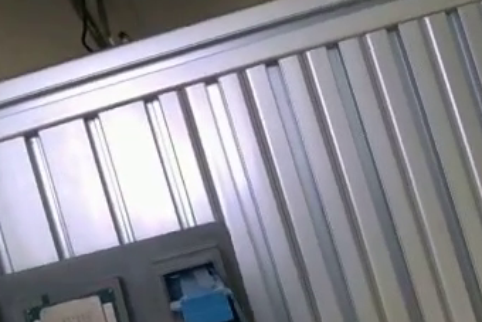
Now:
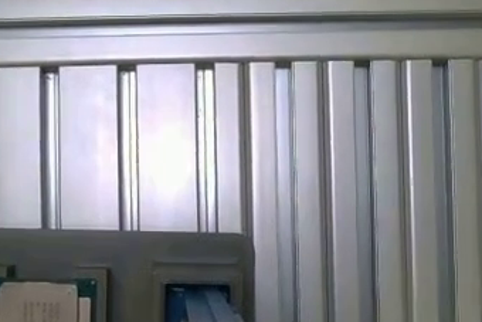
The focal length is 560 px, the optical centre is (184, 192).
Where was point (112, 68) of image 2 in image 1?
[79, 121]
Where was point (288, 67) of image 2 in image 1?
[216, 82]
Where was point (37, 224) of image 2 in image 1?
[55, 258]
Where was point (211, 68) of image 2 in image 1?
[157, 99]
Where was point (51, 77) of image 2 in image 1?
[34, 140]
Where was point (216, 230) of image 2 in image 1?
[194, 223]
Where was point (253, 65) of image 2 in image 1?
[188, 89]
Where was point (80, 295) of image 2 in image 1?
[103, 303]
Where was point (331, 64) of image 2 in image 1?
[248, 71]
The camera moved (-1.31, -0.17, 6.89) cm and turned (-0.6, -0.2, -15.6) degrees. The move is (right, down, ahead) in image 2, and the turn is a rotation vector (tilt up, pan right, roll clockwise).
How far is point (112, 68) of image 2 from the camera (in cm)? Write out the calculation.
Match in image 1: (79, 121)
Lens distortion: small
With the camera's turn undone = (79, 121) rotated by (0.6, 0.2, 15.6) degrees = (105, 90)
Parallax in y = 90 - 68 = 22 px
Pixels from centre = 90 - 192 = -102 px
Depth = (focal length * move down - pixels from centre * move ahead) / parallax = (560 * (-0.17) - (-102) * 6.89) / 22 = (-95.2 - (-702.78)) / 22 = 607.58 / 22 = 27.6 cm
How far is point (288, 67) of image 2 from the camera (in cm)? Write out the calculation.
Match in image 1: (216, 82)
Lens distortion: small
With the camera's turn undone = (216, 82) rotated by (0.6, 0.2, 15.6) degrees = (247, 89)
Parallax in x = 247 - 288 = -41 px
Pixels from centre = 247 - 184 = 63 px
Depth = (focal length * move right - pixels from centre * move ahead) / parallax = (560 * (-1.31) - 63 * 6.89) / (-41) = (-733.6 - 434.07) / (-41) = -1167.67 / (-41) = 28.5 cm
